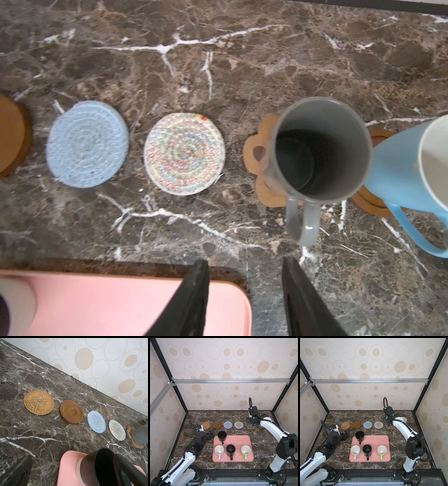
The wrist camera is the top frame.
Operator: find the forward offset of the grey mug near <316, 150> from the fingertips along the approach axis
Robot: about 163 millimetres
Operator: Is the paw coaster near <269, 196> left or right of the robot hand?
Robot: right
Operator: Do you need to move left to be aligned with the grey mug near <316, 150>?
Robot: no
